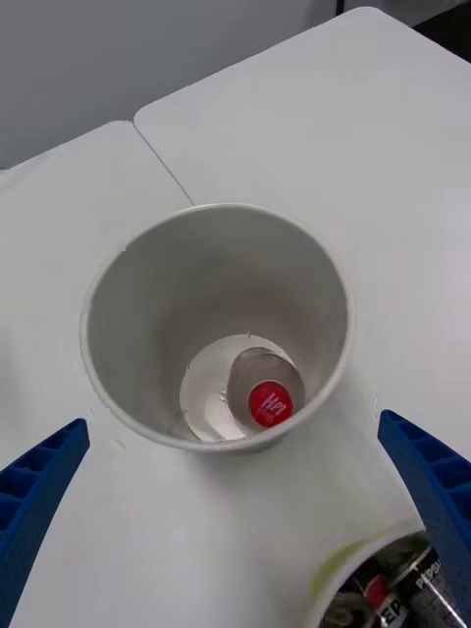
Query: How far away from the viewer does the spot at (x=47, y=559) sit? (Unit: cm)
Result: 41.9
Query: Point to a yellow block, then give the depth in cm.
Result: Not in frame.
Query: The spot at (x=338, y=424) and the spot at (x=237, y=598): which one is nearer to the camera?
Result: spot at (x=237, y=598)
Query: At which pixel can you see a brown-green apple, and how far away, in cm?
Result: Not in view.
